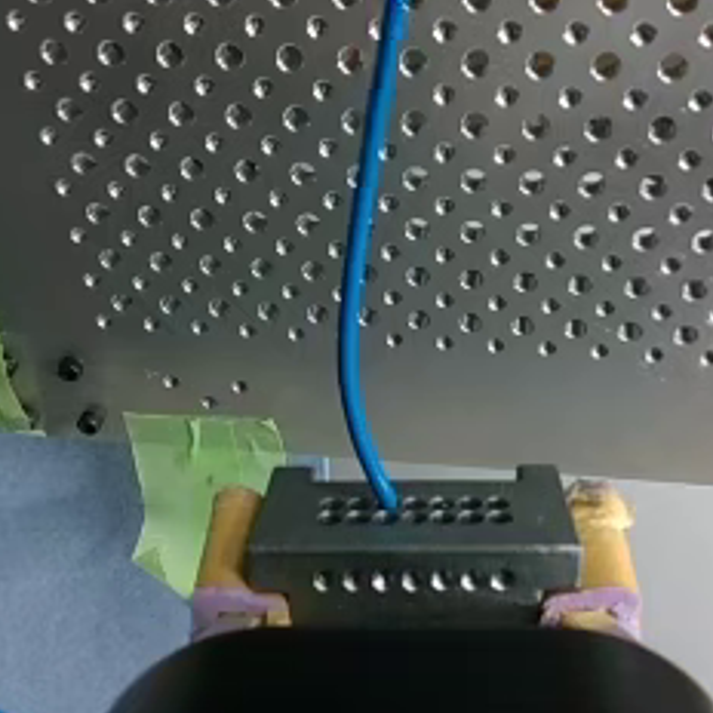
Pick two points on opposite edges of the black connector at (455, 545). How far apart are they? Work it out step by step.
Actual size ≈ 3.8 cm
Endpoints: (250, 548), (578, 544)
Apparent size = √((578 - 250)² + (548 - 544)²) = 328 px
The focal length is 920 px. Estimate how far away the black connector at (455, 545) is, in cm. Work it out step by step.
Distance = focal length · actual size / apparent size = 920 · 3.8 / 328 = 10.7 cm
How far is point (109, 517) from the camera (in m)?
0.483
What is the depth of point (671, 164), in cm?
30.3
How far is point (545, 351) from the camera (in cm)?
36.1
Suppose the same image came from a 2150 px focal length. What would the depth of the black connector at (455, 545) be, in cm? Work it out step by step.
Distance = focal length · actual size / apparent size = 2150 · 3.8 / 328 = 24.9 cm
